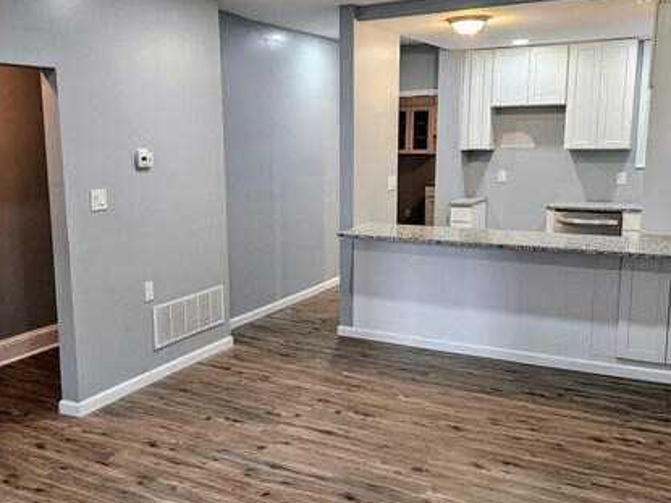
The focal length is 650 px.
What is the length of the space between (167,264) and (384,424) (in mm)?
1757

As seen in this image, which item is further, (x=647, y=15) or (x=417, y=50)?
(x=417, y=50)

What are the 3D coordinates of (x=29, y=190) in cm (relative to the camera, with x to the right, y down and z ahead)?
(-227, -46, 472)

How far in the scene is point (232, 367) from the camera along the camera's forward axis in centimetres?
455

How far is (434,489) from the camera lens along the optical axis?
9.83 ft

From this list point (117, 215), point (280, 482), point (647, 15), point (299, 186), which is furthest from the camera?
point (299, 186)

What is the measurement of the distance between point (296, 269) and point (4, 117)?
2953 mm

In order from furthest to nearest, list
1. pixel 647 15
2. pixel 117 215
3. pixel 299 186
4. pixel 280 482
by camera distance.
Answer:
pixel 299 186 → pixel 647 15 → pixel 117 215 → pixel 280 482

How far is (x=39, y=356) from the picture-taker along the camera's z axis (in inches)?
186

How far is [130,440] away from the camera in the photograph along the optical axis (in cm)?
343

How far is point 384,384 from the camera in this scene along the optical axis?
4270 millimetres

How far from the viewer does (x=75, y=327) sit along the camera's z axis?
363 cm

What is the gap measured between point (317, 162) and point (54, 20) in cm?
350

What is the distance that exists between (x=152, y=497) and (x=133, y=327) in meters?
1.41

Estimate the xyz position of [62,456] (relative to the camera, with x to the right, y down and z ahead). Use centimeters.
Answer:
(-139, 104, 323)

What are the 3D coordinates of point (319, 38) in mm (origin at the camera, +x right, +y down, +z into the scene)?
(-165, -2106, 6455)

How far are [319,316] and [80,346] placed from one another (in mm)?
2582

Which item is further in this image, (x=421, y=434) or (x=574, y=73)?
(x=574, y=73)

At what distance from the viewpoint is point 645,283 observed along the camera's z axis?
4.27 meters

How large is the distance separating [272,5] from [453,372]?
295 cm

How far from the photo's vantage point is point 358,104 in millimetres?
5028

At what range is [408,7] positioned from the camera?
4794 millimetres

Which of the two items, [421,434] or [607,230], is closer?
[421,434]
